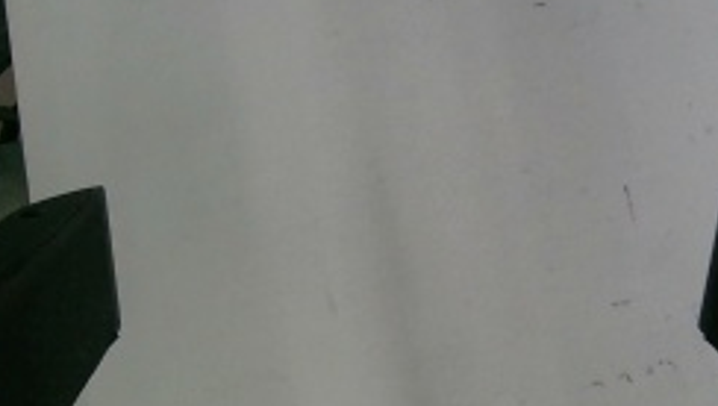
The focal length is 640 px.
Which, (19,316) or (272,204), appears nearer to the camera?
(19,316)

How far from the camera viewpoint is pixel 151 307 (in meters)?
0.26

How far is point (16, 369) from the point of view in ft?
0.23

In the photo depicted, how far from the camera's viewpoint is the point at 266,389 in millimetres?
252

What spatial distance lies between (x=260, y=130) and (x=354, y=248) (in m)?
0.06

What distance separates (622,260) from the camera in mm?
255

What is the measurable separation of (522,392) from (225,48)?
0.605 ft

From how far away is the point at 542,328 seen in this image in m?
0.25

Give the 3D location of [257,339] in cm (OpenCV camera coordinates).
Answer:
(-4.0, 5.4, 25.4)

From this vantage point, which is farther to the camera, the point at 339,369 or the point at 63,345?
the point at 339,369

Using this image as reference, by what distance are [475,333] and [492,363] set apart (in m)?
0.01

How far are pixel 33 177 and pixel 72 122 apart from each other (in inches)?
1.10

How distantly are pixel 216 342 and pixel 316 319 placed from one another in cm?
4.1

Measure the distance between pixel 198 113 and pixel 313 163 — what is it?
53mm

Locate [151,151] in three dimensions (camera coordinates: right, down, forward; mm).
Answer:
(-86, -22, 264)

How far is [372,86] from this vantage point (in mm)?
266

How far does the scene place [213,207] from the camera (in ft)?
0.86

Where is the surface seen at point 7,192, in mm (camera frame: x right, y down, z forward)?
(-219, -7, 394)

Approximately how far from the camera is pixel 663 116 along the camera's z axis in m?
0.26

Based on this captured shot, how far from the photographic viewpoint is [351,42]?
0.27 meters

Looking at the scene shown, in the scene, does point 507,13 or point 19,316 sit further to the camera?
point 507,13
